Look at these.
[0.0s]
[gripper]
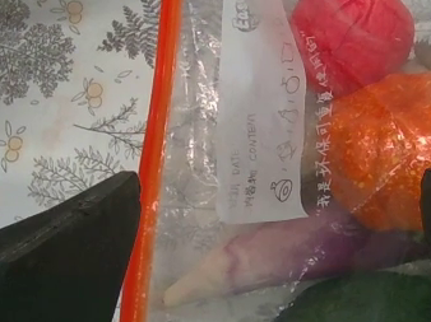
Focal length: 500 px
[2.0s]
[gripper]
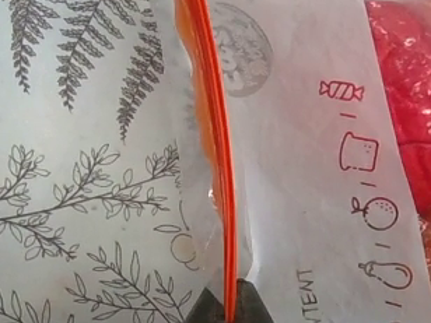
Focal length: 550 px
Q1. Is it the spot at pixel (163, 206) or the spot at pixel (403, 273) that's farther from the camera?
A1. spot at pixel (163, 206)

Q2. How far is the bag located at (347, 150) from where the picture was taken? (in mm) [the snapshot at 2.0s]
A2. 138

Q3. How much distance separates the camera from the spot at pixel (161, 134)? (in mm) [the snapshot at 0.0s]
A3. 257

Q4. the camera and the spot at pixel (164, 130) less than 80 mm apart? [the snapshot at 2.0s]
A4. Nope.

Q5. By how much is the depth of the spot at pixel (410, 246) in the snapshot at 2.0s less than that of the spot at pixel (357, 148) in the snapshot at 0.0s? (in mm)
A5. 59

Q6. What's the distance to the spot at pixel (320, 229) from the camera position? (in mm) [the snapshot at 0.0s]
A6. 226

